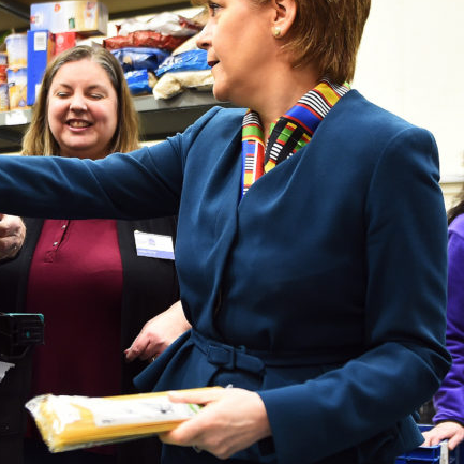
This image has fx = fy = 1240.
Of the patterned scarf at column 285, row 131 and the cardboard box on shelf at column 71, row 16, the one sitting further away is the cardboard box on shelf.
Straight-line distance, the cardboard box on shelf at column 71, row 16 to the patterned scarf at column 285, row 131: 2.07 m.
The depth at the point at column 406, row 294 is 1.54 m.
The point at column 346, row 380 lies at a distance from the point at column 283, row 275 of about 0.17 m.
Between the point at column 212, row 141 and the point at column 346, row 380, the one that comes first in depth is the point at column 346, row 380.
